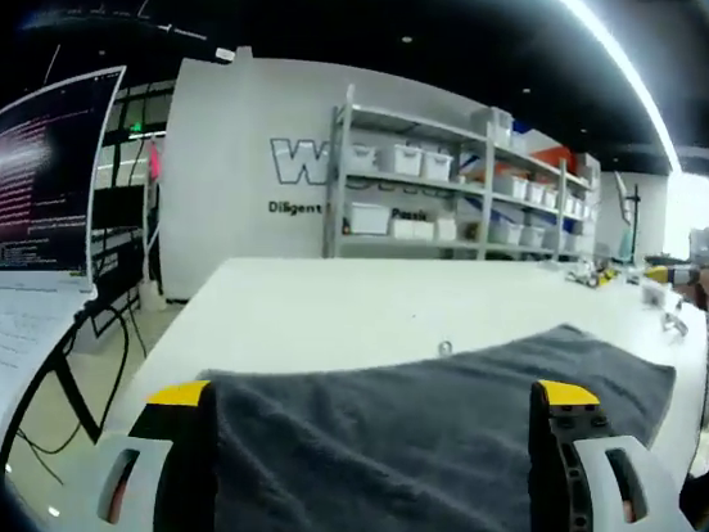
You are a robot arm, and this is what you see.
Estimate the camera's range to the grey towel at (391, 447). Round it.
It's roughly 0.2 meters from the lens.
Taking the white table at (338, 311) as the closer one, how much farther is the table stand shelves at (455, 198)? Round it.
Depth difference is 2.5 meters.
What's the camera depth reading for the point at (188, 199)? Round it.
Depth: 2.2 meters.
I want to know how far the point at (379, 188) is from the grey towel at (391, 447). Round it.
Around 2.8 meters, point to point.
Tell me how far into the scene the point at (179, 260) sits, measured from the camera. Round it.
Roughly 2.3 meters.
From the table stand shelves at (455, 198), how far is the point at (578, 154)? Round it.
roughly 3.2 meters
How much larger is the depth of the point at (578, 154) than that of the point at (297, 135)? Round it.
1.0 meters farther.
